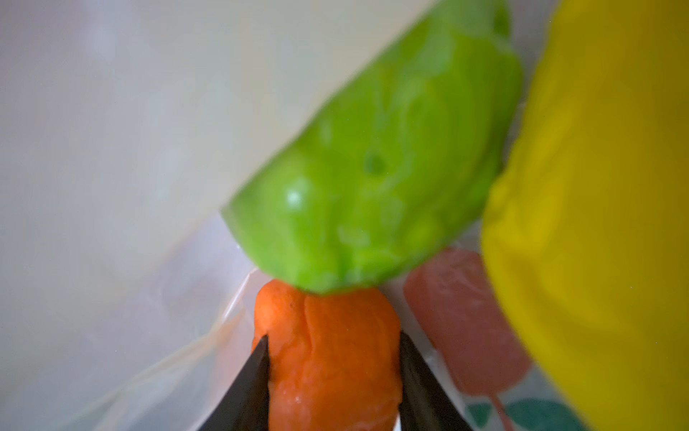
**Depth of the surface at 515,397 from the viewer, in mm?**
Looks like 74 millimetres.

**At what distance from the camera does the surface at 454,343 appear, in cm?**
Somewhere near 8.7 centimetres.

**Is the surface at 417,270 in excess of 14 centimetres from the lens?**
No

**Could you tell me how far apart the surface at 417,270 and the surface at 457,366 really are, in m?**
Around 0.033 metres, point to point.

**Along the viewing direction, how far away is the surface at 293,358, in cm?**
Somewhere near 7.3 centimetres.

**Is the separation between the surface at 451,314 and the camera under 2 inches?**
No

